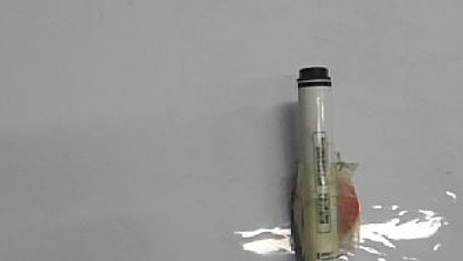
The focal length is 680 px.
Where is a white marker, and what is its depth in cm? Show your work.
Location: (316, 177)
Endpoints: (300, 198), (336, 197)
Span in the image = sqrt((336 - 300)^2 + (198 - 197)^2) = 36 px
Real span: about 1.6 cm
Depth = focal length * real span / span in the image = 680 * 1.6 / 36 = 30.2 cm
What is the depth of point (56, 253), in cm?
30.2
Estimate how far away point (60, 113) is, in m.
0.30
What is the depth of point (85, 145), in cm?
30.6
